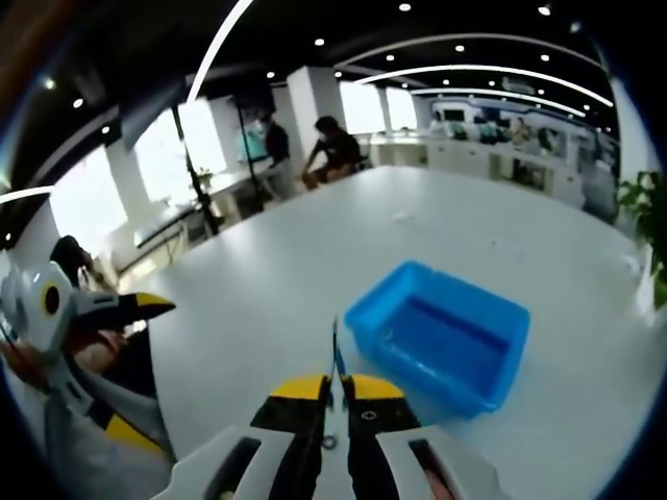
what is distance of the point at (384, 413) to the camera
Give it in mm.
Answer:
65mm
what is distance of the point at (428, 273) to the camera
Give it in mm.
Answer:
254mm
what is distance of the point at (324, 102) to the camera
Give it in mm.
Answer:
3042mm
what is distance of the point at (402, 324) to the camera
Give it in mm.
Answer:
257mm
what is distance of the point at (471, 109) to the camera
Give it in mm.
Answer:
3346mm
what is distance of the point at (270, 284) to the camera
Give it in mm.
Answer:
378mm
